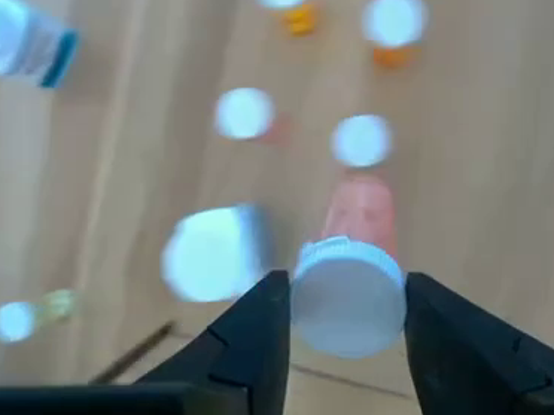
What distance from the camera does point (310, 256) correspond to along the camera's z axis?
0.11 meters

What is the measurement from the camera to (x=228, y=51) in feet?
1.20

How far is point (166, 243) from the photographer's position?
0.38 metres

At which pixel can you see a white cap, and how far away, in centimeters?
[346, 295], 10.1 centimeters

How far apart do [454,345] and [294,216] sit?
24.6 cm

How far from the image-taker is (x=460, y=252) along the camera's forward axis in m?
0.30

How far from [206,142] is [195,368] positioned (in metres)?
0.32

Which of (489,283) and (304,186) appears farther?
(489,283)

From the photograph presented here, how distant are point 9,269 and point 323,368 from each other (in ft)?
0.89

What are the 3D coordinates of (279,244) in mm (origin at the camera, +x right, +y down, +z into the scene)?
(2, 25, 321)

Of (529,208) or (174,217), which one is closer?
(529,208)

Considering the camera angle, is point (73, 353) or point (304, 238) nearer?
point (304, 238)

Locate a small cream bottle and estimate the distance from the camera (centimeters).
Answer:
(27, 316), 34.3 centimeters

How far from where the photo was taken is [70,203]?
39.6 centimetres

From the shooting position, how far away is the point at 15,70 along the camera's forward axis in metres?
0.34

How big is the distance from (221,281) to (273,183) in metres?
0.10

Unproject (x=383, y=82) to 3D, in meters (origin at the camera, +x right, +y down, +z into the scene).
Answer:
(0.068, -0.079, 0.304)

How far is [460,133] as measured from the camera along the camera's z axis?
29.7 cm

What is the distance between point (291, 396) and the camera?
1.225 ft
